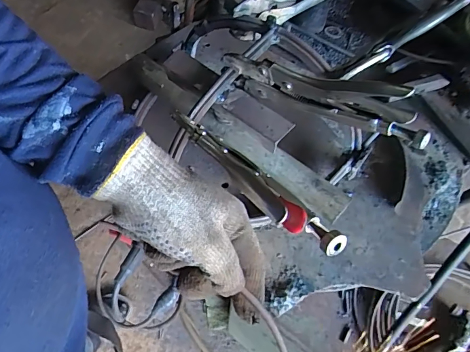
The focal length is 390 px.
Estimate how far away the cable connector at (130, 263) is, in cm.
84.8
